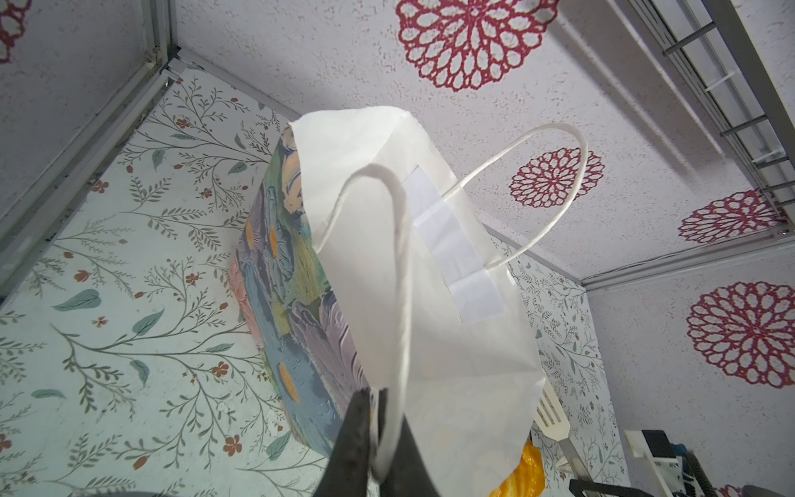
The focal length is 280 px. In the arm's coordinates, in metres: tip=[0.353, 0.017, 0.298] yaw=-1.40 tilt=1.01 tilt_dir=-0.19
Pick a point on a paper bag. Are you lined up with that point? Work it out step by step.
Paper bag: pixel (319, 302)
Where the gripper would land if lowered vertically: (373, 405)
Gap right in the image ~ -0.007 m
Gap up in the image ~ 0.044 m
Image right, in the arm's axes = (cos(yaw), sin(yaw)) = (cos(-1.40), sin(-1.40)) = (0.170, -0.985)
Image up, in the arm's axes = (-sin(yaw), cos(yaw)) = (0.985, 0.170)
Move = gap right * image right + gap up * image up = -0.007 * (0.170, -0.985) + 0.044 * (0.985, 0.170) = (0.042, 0.014) m
Goal = tip + move = (0.353, 0.017) + (0.042, 0.014) = (0.395, 0.031) m
Length of the move = sqrt(0.042**2 + 0.014**2) = 0.044 m
Lined up (within 0.02 m)? 0.044 >= 0.02, so no
